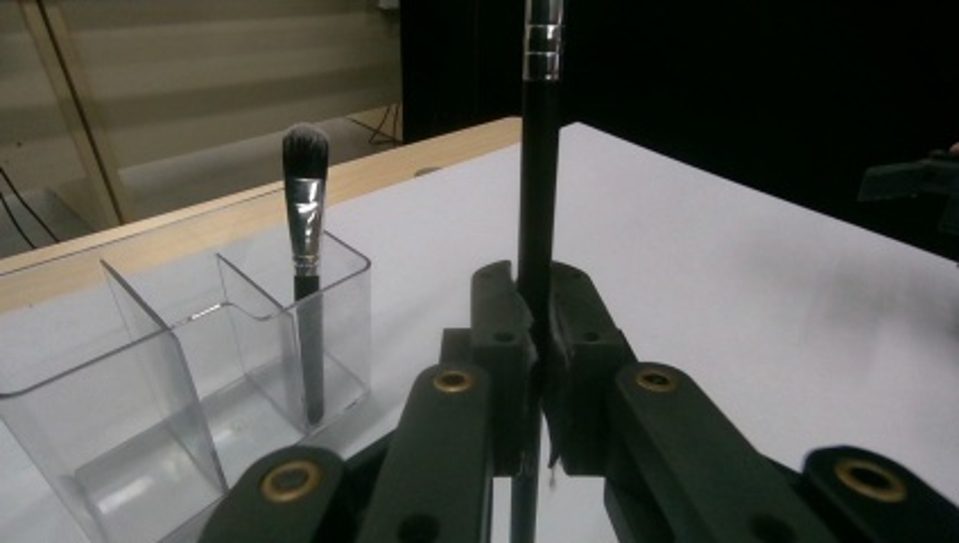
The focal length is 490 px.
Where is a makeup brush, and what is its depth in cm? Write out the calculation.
Pixel: (304, 141)
Edge pixels: (305, 125), (305, 399)
Size in pixels = 399 - 125 = 274 px
Real size: about 12.3 cm
Depth = focal length * real size / size in pixels = 490 * 12.3 / 274 = 22.0 cm
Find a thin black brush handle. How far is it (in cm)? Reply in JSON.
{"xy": [304, 281], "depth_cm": 22.8}
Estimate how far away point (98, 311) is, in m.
0.181
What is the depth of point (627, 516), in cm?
7.0
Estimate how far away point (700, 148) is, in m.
1.041
